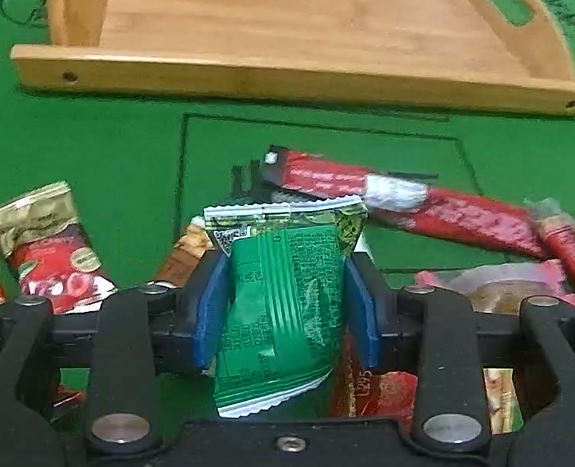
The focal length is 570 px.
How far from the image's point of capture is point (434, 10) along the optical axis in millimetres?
410

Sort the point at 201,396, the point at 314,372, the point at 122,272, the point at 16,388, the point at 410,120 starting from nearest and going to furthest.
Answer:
the point at 16,388, the point at 314,372, the point at 201,396, the point at 122,272, the point at 410,120

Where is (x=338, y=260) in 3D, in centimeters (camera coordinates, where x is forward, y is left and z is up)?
(14.8, -1.3, -0.7)

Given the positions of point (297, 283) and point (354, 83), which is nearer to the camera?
point (297, 283)

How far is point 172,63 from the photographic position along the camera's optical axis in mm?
273

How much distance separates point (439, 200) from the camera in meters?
0.260

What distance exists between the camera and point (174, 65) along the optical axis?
0.900 feet

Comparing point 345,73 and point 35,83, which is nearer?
point 35,83

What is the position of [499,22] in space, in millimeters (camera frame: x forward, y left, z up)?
(408, -172, 164)

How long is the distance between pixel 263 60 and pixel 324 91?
4.1 cm

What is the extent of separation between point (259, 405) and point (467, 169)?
0.212 meters

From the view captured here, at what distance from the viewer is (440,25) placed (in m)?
0.396

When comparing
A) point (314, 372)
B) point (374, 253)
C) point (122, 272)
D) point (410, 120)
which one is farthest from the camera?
point (410, 120)

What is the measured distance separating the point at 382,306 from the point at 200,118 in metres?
0.203

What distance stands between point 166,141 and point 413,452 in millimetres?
235

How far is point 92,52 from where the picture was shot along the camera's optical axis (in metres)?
0.263

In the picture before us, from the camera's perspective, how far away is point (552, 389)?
7.5cm

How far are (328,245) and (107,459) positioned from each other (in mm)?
96

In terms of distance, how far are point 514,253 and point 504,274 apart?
0.146ft

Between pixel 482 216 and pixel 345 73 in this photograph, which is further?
pixel 345 73

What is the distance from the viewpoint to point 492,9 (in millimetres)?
419

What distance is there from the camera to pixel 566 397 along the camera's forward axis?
0.067 m

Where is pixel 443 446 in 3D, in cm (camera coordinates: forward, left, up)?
(6.2, -1.8, -2.6)
